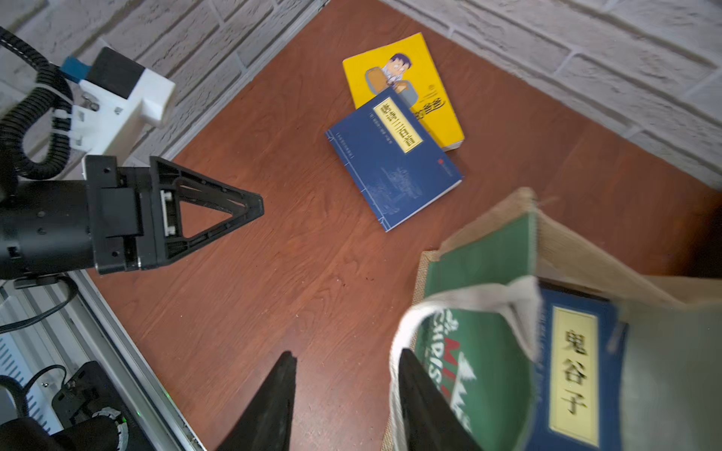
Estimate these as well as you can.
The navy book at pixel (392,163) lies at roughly 38.3 cm from the camera.
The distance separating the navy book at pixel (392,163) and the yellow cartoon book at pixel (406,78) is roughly 15.5 cm.
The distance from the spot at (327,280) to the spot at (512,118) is 37.6 cm.
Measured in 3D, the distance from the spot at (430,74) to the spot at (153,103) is 39.5 cm.
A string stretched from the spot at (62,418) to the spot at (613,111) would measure 85.5 cm.
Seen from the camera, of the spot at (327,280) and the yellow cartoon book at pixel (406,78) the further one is the yellow cartoon book at pixel (406,78).
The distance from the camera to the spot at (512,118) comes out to 40.3 cm.
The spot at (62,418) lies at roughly 34.1 cm from the camera.
